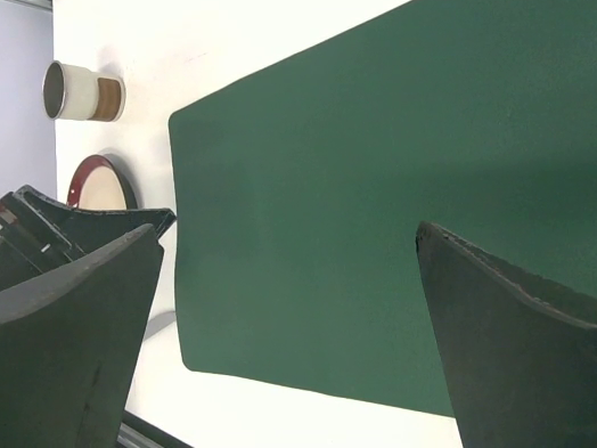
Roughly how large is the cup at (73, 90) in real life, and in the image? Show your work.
Actual size ≈ 10.3 cm
Opposite edges: (43, 89), (124, 93)
Apparent size = √((124 − 43)² + (93 − 89)²) = 81 px
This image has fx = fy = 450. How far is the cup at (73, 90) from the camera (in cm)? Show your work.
Depth = focal length × actual size / apparent size = 450 × 10.3 / 81 = 57.2 cm
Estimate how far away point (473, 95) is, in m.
0.293
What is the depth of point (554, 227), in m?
0.261
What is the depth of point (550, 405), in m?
0.073
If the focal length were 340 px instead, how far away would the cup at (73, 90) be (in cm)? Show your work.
Depth = focal length × actual size / apparent size = 340 × 10.3 / 81 = 43.2 cm
